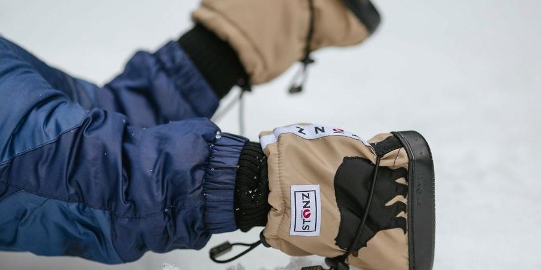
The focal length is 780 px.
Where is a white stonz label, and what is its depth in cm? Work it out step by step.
Position in the image: (306, 210)
Opposite edges: (305, 235), (306, 184)
Apparent size = sqrt((306 - 305)^2 + (235 - 184)^2) = 51 px
Actual size: about 4.4 cm
Distance = focal length * actual size / apparent size = 780 * 4.4 / 51 = 67.3 cm
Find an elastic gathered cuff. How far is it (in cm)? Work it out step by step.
Position in the image: (222, 182)
Opposite edges: (216, 232), (227, 133)
Apparent size = sqrt((227 - 216)^2 + (232 - 133)^2) = 100 px
Actual size: about 8.9 cm
Distance = focal length * actual size / apparent size = 780 * 8.9 / 100 = 69.4 cm
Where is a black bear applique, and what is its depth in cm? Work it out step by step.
Position in the image: (358, 198)
Opposite edges: (356, 252), (372, 163)
Apparent size = sqrt((372 - 356)^2 + (252 - 163)^2) = 90 px
Actual size: about 7.9 cm
Distance = focal length * actual size / apparent size = 780 * 7.9 / 90 = 68.5 cm
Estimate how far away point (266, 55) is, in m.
0.898
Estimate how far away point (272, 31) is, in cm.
90.0
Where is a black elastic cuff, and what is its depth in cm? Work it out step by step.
Position in the image: (251, 188)
Opposite edges: (246, 231), (252, 143)
Apparent size = sqrt((252 - 246)^2 + (231 - 143)^2) = 88 px
Actual size: about 7.9 cm
Distance = focal length * actual size / apparent size = 780 * 7.9 / 88 = 70.0 cm
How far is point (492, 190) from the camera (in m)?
0.917
